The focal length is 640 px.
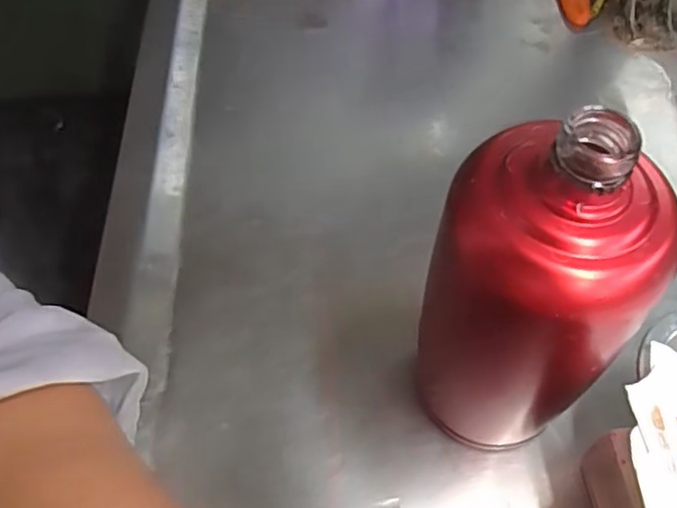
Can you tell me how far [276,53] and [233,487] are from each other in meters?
0.350

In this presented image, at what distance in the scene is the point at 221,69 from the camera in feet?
1.802

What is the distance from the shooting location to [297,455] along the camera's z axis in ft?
1.064

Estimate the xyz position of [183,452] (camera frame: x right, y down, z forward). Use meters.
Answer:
(-0.076, 0.098, 0.328)

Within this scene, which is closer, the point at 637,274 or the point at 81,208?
the point at 637,274

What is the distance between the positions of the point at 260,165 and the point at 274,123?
0.058 meters

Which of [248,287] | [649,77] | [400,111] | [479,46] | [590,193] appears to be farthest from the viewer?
[400,111]

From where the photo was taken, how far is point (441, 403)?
312 millimetres

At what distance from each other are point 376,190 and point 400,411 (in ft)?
1.187

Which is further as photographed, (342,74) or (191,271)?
(342,74)

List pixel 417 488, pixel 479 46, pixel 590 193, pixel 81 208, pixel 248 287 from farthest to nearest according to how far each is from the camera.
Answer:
pixel 81 208
pixel 479 46
pixel 248 287
pixel 417 488
pixel 590 193

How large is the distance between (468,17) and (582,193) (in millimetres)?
377

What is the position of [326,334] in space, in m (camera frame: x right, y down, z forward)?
(-0.006, 0.046, 0.364)

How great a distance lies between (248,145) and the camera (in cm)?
62.2

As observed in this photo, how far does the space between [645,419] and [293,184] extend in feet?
1.547

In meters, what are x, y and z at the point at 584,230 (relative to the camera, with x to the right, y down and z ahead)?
(0.077, -0.007, 0.194)

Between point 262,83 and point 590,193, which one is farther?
point 262,83

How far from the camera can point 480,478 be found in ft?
1.032

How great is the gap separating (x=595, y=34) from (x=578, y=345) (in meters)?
0.381

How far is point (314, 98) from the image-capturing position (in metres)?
0.573

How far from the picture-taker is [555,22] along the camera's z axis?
513mm

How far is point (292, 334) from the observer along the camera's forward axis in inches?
14.26

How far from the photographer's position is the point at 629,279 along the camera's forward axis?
19.8 centimetres
